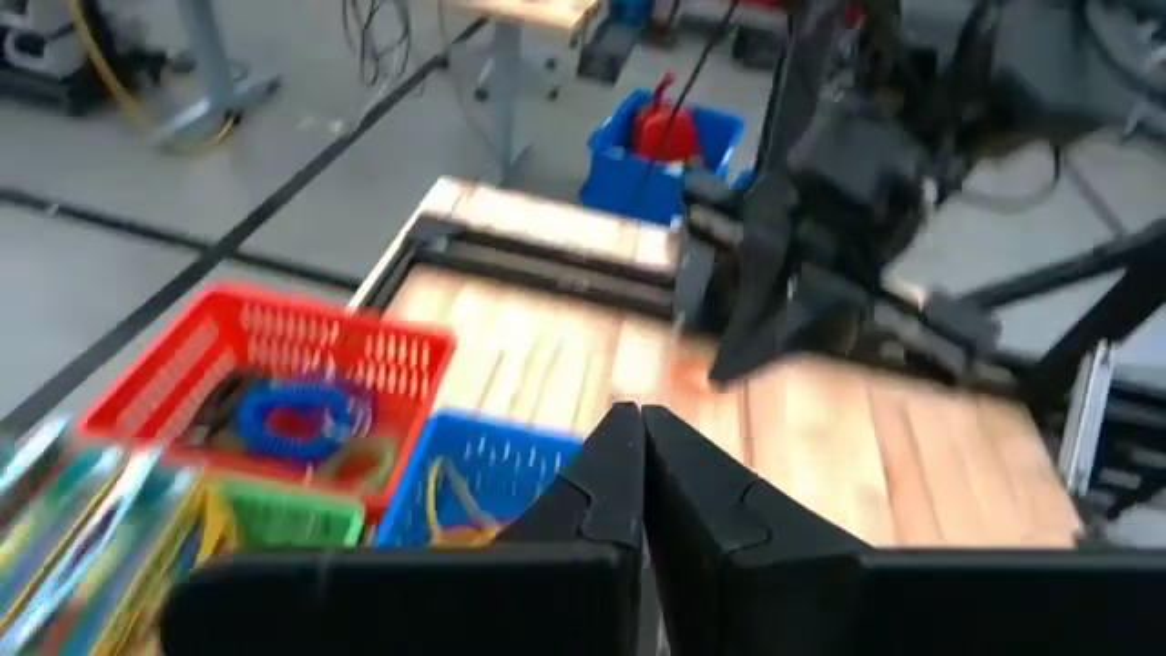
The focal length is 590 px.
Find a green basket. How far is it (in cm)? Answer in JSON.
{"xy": [288, 518], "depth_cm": 26.4}
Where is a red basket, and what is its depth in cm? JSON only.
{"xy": [248, 328], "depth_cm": 35.1}
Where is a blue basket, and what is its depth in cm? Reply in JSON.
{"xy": [507, 456], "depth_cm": 31.3}
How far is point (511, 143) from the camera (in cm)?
229.1
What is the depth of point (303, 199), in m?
2.109
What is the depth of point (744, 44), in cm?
363.0
